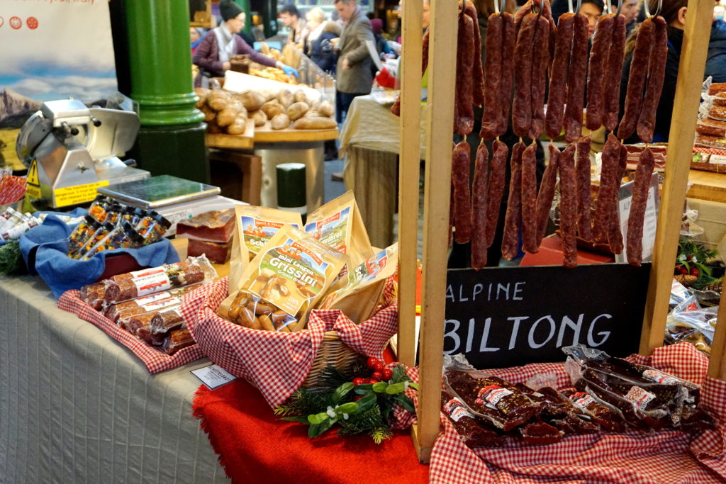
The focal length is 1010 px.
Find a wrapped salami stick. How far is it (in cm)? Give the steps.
Position in the image: (159, 278)
Edges: (105, 293), (213, 267)
Span in pixels = √((213 - 105)² + (293 - 267)²) = 111 px
True span ≈ 26.1 cm
Distance = focal length · true span / span in pixels = 1010 · 26.1 / 111 = 237.5 cm
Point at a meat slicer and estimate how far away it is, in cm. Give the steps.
Position in the image: (74, 152)
Edges: (28, 171), (139, 127)
Span in pixels = √((139 - 28)² + (171 - 127)²) = 119 px
True span ≈ 35.8 cm
Distance = focal length · true span / span in pixels = 1010 · 35.8 / 119 = 303.8 cm
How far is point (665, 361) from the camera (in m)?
2.03
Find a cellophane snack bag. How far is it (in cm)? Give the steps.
Position in the image: (282, 282)
Edges: (233, 322), (327, 246)
Span in pixels = √((327 - 233)² + (322 - 246)²) = 121 px
True span ≈ 24.1 cm
Distance = focal length · true span / span in pixels = 1010 · 24.1 / 121 = 201.2 cm
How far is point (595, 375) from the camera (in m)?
1.94
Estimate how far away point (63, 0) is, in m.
3.79
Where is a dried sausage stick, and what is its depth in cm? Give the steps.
Position in the image: (576, 79)
Edges: (572, 142), (582, 13)
Span in pixels = √((582 - 572)² + (142 - 13)²) = 129 px
True span ≈ 23.8 cm
Distance = focal length · true span / span in pixels = 1010 · 23.8 / 129 = 186.3 cm
